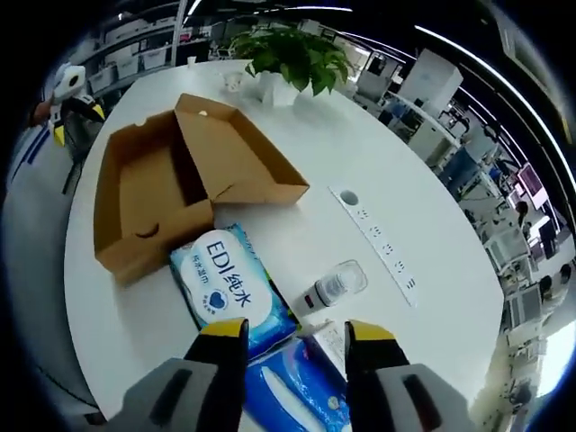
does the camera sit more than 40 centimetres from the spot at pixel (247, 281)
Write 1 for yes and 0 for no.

0

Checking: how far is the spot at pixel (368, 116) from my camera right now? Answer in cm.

The spot at pixel (368, 116) sits about 76.0 centimetres away.

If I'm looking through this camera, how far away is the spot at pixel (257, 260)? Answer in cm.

22.2 centimetres or so.

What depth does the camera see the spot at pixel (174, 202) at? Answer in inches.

10.3 inches or so.

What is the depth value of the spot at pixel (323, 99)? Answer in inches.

Depth: 28.1 inches.

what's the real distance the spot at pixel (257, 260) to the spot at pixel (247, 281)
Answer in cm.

My estimate is 5.0 centimetres.

